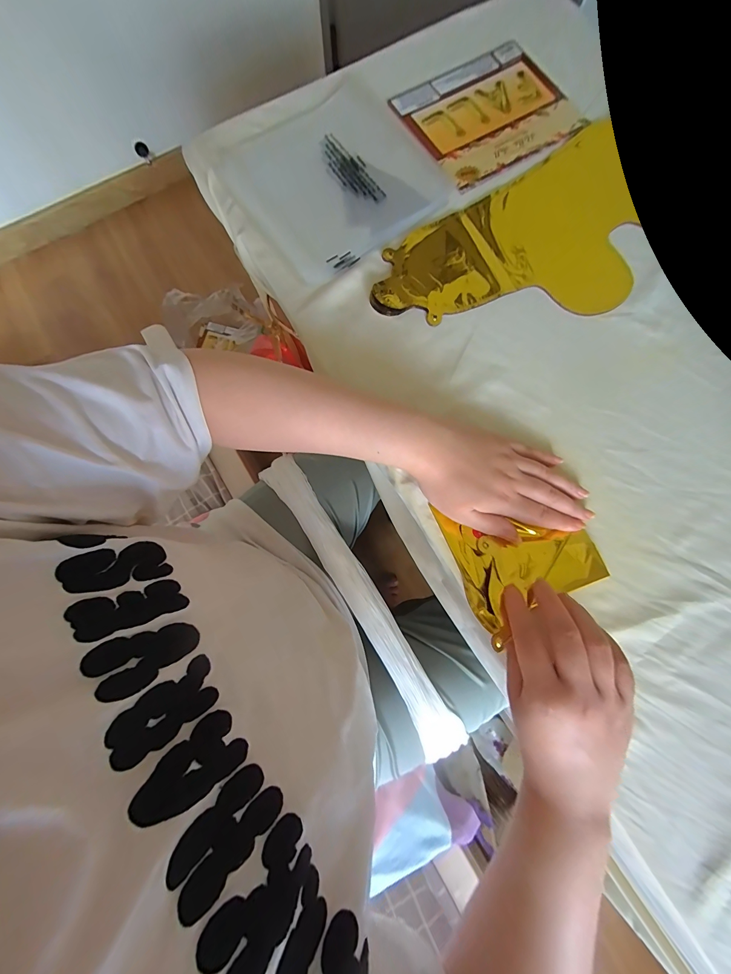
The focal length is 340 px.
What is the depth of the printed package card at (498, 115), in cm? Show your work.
Edges: (422, 145), (553, 82)
True size ≈ 17.6 cm
Apparent size = √((553 − 422)² + (145 − 82)²) = 145 px
Depth = focal length × true size ÷ apparent size = 340 × 17.6 ÷ 145 = 41.3 cm
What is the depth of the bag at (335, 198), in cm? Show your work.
Edges: (261, 228), (410, 132)
True size ≈ 20.5 cm
Apparent size = √((410 − 261)² + (228 − 132)²) = 177 px
Depth = focal length × true size ÷ apparent size = 340 × 20.5 ÷ 177 = 39.4 cm
